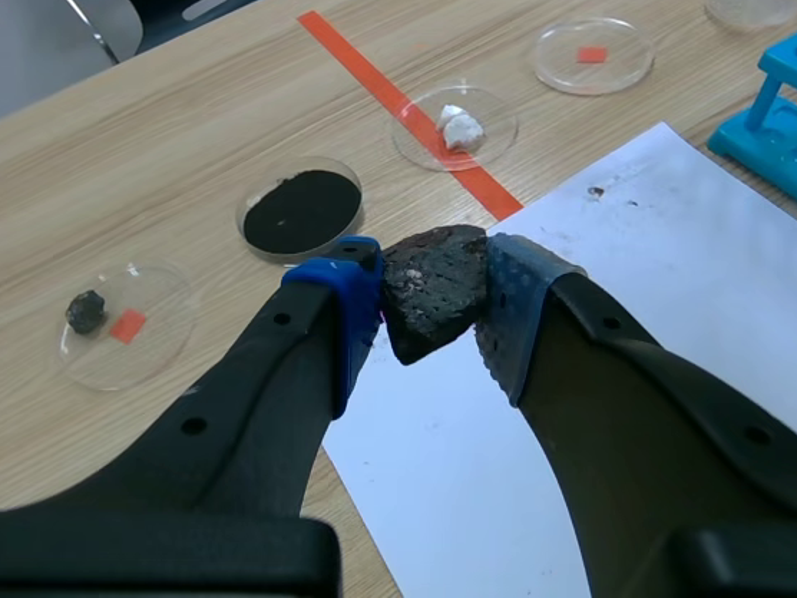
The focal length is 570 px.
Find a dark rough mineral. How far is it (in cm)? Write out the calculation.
Location: (433, 290)
Endpoints: (381, 295), (486, 293)
Apparent size = √((486 − 381)² + (295 − 293)²) = 105 px
Physical size ≈ 2.5 cm
Distance = focal length × physical size / apparent size = 570 × 2.5 / 105 = 13.6 cm
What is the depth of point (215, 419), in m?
0.079
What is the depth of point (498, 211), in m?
0.362
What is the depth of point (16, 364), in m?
0.352
